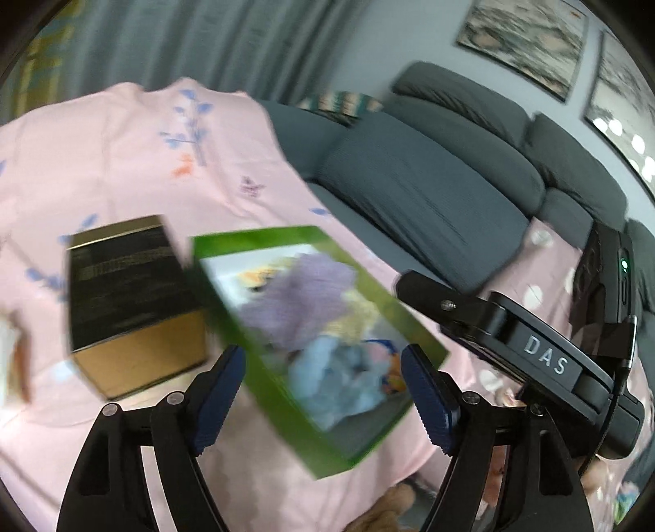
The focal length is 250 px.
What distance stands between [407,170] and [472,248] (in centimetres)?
29.6

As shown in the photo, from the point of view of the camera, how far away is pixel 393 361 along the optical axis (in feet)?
0.767

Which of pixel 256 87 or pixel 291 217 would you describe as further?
pixel 256 87

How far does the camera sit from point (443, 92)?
0.673 metres

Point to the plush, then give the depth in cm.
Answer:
[332, 372], 20.5 cm

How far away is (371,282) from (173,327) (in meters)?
0.251

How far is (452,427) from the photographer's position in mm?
64

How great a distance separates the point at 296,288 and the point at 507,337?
180mm

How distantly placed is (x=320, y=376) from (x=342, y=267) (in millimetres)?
100

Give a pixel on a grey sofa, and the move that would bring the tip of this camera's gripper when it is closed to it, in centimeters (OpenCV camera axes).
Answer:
(429, 184), offset (30.6, -31.2, 52.2)

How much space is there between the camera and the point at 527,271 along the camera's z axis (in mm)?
508

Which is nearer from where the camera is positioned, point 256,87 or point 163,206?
point 163,206

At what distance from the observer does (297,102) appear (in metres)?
1.094

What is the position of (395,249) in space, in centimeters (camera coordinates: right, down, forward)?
(19.7, -8.4, 67.7)

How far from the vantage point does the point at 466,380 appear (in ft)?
1.217

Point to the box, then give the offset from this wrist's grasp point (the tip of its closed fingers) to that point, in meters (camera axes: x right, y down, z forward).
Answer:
(282,388), offset (-0.030, 0.044, 0.038)

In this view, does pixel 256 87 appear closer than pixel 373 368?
No

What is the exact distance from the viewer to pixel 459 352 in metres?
0.397

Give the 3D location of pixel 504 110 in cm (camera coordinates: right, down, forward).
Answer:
(67.6, -63.8, 60.5)

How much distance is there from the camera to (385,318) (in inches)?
13.13
